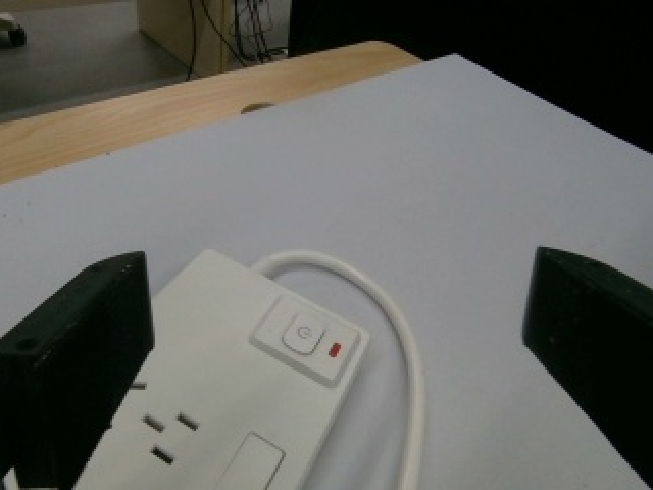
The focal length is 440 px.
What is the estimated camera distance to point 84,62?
4.960 ft

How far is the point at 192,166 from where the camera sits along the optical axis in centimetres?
27.4

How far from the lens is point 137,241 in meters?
0.224

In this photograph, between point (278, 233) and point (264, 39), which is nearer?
point (278, 233)

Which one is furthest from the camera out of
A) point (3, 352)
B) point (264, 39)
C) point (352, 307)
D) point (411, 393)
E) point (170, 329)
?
point (264, 39)

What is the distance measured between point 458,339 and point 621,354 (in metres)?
0.149

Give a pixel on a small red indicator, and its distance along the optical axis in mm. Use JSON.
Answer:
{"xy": [333, 354], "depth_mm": 172}

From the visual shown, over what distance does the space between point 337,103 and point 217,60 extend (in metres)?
1.236

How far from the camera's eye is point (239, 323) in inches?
6.88

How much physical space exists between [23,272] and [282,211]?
0.451ft

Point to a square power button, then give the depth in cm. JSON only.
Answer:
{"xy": [300, 335], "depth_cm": 17.4}

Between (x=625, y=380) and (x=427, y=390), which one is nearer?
(x=625, y=380)

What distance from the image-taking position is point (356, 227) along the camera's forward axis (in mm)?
266

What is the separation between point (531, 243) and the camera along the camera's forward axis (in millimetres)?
288

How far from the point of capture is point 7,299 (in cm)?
18.6

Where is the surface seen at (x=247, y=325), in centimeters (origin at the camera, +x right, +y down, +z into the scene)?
(-3.2, 3.2, 17.5)

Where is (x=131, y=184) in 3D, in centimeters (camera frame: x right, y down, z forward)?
(-11.5, -3.5, 25.2)

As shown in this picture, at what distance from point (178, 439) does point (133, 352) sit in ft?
0.224

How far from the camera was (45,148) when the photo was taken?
0.952ft
